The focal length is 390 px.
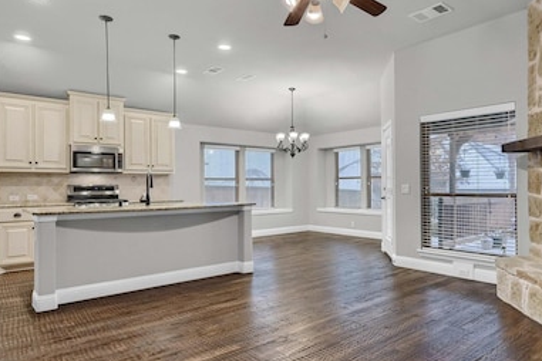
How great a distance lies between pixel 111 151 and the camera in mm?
6770

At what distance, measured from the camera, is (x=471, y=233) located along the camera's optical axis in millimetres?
4578

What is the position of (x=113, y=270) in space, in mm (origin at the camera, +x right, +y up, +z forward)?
(-1691, -986, 4383)

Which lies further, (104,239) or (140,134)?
(140,134)

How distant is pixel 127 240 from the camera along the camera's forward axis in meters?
4.49

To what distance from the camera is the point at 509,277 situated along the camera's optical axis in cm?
355

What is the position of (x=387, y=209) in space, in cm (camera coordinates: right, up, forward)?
(198, -49, 637)

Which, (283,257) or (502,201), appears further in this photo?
(283,257)

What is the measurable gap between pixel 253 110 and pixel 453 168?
461 cm

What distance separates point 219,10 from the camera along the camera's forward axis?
415 centimetres

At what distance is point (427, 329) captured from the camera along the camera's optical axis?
3.07 m

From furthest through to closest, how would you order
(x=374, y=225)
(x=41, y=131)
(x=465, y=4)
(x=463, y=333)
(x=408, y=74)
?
(x=374, y=225) > (x=41, y=131) > (x=408, y=74) > (x=465, y=4) > (x=463, y=333)

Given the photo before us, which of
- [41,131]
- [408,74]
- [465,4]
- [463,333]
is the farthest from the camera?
[41,131]

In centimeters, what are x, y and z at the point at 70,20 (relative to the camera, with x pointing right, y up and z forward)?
(-220, 178, 455)

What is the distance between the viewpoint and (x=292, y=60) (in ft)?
18.8

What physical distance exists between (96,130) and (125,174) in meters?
0.91

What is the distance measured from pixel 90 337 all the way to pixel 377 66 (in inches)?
201

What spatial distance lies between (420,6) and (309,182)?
20.7 feet

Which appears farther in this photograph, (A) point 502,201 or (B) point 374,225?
(B) point 374,225

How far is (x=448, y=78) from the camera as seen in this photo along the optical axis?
470 centimetres

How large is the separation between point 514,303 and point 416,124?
100.0 inches

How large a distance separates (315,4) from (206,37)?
7.28ft

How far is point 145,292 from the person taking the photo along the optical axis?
4.48 metres
